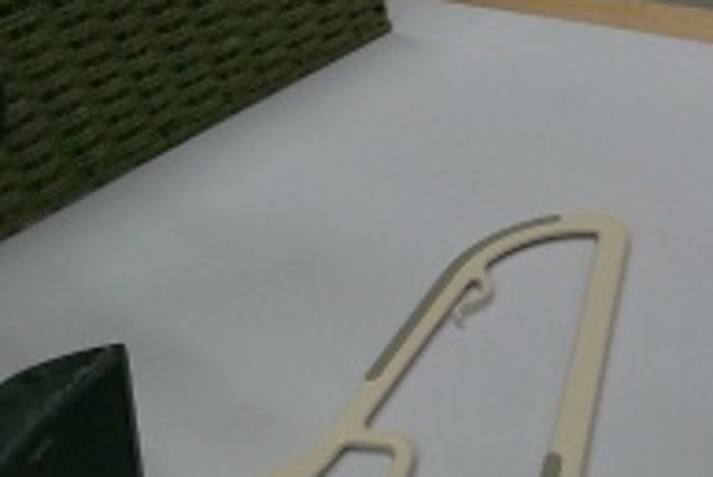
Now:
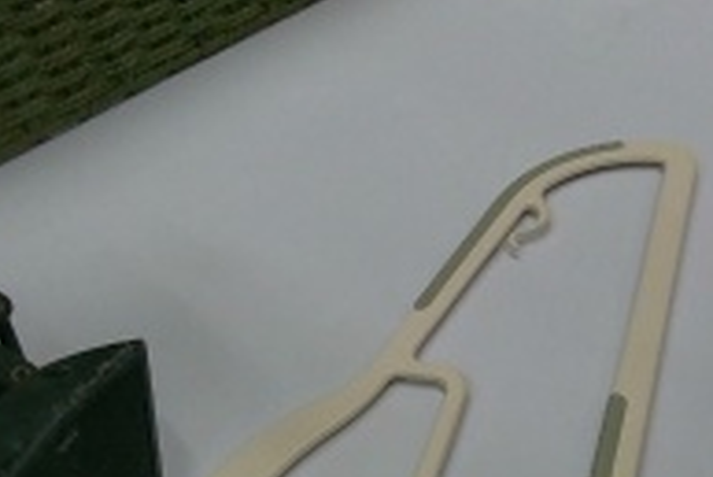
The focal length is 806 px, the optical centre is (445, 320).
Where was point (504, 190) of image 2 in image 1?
[449, 265]
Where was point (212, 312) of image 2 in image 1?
[175, 390]
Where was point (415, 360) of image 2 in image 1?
[366, 428]
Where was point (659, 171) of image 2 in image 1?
[594, 242]
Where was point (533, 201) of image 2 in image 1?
[477, 274]
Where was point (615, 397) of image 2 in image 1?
[551, 456]
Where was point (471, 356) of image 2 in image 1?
[418, 422]
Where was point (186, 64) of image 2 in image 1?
[153, 154]
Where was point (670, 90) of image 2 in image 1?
[604, 164]
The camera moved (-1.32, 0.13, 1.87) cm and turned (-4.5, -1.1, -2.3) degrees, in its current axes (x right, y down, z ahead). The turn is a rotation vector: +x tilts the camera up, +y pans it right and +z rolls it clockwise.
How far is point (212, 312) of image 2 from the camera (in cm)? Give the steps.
In image 1: (175, 390)
Lens distortion: small
Corrected for the turn = (175, 390) rotated by (4.5, 1.1, 2.3) degrees = (192, 316)
Parallax in x = 192 - 212 = -20 px
Pixels from centre = 192 - 445 = -253 px
Depth = (focal length · move right - pixels from centre · move ahead) / parallax = (806 · (-1.32) - (-253) · 1.87) / (-20) = (-1063.92 - (-473.11)) / (-20) = -590.81 / (-20) = 29.5 cm
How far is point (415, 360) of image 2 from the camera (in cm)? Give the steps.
In image 1: (366, 428)
Lens distortion: small
Corrected for the turn = (366, 428) rotated by (4.5, 1.1, 2.3) degrees = (379, 361)
Parallax in x = 379 - 415 = -36 px
Pixels from centre = 379 - 445 = -66 px
Depth = (focal length · move right - pixels from centre · move ahead) / parallax = (806 · (-1.32) - (-66) · 1.87) / (-36) = (-1063.92 - (-123.42)) / (-36) = -940.5 / (-36) = 26.1 cm
